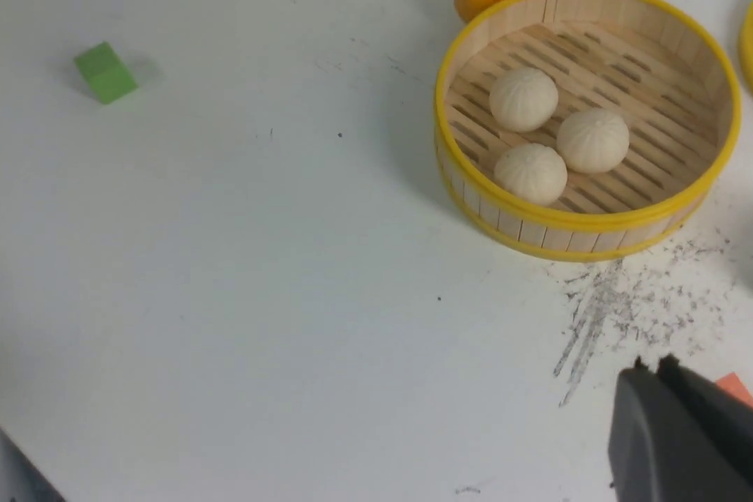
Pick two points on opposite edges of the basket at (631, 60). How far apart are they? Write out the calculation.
Physical size ≈ 21.1 cm
Edge pixels: (436, 130), (738, 130)
Apparent size = 738 - 436 = 302 px
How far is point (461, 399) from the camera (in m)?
0.451
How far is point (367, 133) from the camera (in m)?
0.560
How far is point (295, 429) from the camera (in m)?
0.454
